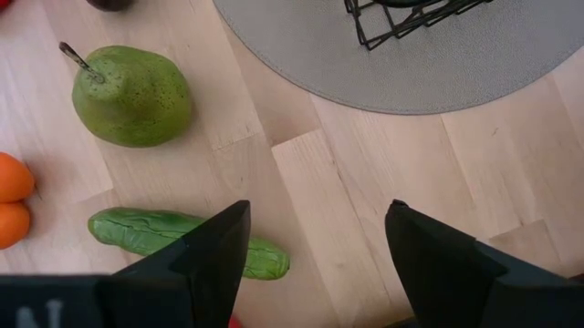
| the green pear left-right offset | left: 0.11 metres |
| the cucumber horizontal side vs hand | left |
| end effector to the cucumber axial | 0.09 metres |
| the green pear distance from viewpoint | 0.18 metres |
